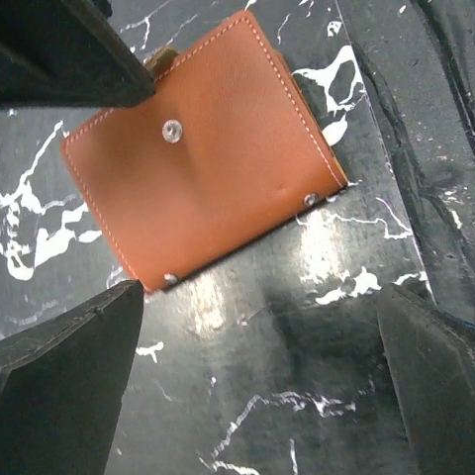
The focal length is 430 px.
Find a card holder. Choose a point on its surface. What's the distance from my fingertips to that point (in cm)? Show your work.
Where the fingertips would meet: pixel (258, 292), depth: about 14.9 cm
Card holder: pixel (201, 165), depth: about 17.9 cm
Ahead = object depth - fingertip depth = 17.9 - 14.9 = 3.0 cm
Right of the fingertips: about -2.4 cm
Down from the fingertips: about -4.9 cm
Straight-line distance = sqrt(ahead^2 + right^2 + down^2) = sqrt(3.0^2 + (-2.4)^2 + (-4.9)^2) = 6.2 cm
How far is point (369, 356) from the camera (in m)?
0.171
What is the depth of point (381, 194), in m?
0.173
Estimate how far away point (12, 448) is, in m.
0.073
